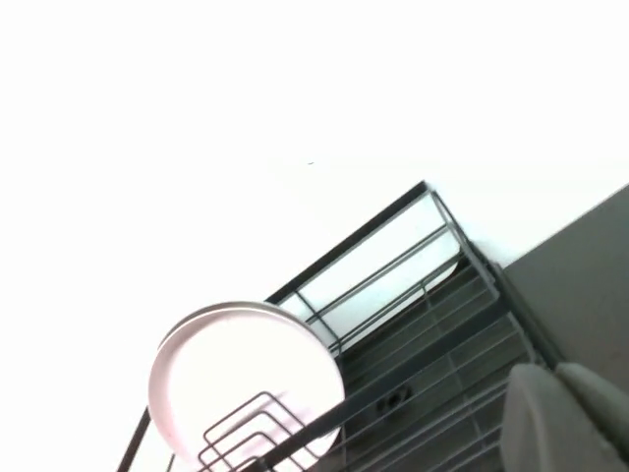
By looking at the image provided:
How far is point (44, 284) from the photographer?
708mm

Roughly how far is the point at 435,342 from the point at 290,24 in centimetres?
38.2

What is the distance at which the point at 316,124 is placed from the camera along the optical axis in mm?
659

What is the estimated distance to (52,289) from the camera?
2.334 ft

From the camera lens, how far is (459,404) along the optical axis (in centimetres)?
52.1

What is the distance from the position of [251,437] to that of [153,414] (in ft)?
0.328

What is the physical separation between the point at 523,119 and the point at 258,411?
1.407ft

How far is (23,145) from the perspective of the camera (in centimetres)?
64.9

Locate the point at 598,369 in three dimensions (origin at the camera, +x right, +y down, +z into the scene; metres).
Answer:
(0.228, 0.096, 0.481)

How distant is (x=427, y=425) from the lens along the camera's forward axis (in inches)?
20.70

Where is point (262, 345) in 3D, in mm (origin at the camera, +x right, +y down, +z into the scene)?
(-49, 95, 586)

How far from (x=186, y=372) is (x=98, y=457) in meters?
0.297

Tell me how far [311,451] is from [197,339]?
15.8cm

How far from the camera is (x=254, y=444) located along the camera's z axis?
0.596m

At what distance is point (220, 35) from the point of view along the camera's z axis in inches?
24.41

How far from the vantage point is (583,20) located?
63.6cm

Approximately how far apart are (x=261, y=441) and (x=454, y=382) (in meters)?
0.198

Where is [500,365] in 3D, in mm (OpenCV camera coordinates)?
(166, 103, 529)
